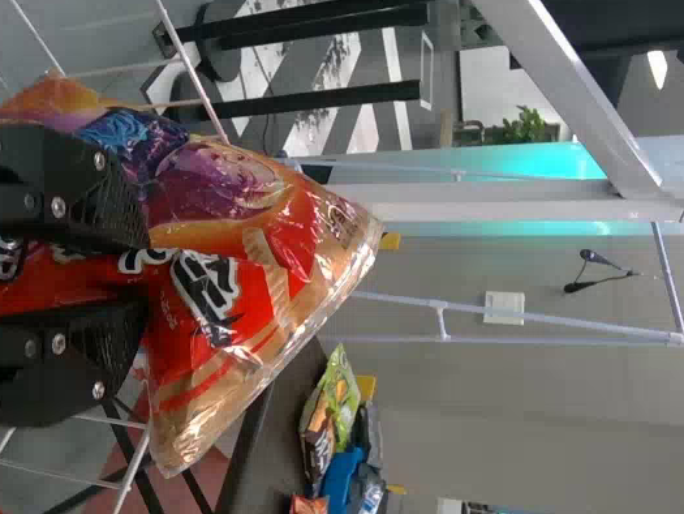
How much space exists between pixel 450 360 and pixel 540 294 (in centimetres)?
37.1

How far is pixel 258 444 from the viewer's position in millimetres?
941

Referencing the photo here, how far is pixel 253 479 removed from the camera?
921mm

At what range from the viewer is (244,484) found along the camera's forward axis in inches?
35.16

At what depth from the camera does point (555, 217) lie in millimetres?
262

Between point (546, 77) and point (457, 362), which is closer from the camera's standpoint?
point (546, 77)

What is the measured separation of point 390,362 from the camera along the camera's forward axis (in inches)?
62.67

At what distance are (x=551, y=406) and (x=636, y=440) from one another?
0.756 ft

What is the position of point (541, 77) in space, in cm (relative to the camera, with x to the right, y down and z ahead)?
(7.8, -7.0, 20.5)

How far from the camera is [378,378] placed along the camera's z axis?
157.3cm

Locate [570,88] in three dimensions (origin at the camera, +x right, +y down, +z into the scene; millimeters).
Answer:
(90, -67, 206)

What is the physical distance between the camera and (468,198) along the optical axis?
0.877 feet

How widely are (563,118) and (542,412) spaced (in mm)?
1341

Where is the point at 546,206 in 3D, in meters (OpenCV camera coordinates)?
(0.101, -0.025, 0.257)

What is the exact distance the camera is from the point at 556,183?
10.16 inches

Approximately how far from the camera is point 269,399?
3.247ft

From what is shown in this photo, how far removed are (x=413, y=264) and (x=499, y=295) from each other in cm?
35.0

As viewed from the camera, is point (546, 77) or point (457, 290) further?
point (457, 290)

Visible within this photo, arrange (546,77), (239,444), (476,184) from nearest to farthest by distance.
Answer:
(546,77), (476,184), (239,444)

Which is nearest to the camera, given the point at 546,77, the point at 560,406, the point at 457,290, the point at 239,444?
the point at 546,77

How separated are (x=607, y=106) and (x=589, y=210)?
0.057m

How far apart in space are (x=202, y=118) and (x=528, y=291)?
1.470 m
